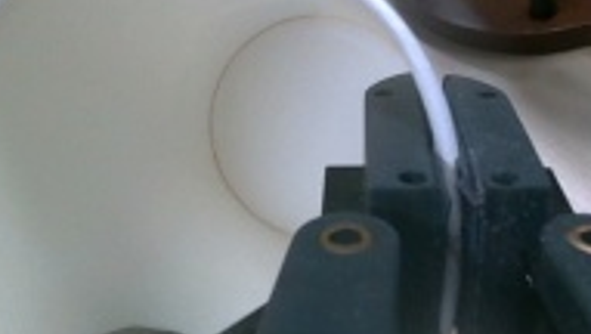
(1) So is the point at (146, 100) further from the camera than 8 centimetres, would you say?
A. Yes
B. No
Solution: A
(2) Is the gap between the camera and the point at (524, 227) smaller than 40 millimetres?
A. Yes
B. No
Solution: B
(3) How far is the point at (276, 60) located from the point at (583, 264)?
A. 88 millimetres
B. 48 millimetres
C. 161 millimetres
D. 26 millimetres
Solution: A
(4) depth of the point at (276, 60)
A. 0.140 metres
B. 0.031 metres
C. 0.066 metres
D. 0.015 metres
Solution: A
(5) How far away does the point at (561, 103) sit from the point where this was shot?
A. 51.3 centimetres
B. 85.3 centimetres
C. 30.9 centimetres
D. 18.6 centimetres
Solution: D
